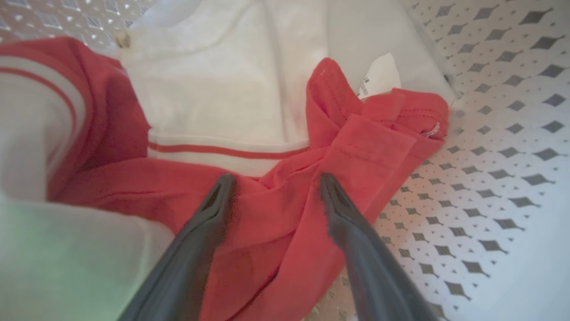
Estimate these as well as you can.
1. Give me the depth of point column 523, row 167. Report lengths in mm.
Point column 523, row 167 sits about 94 mm away.
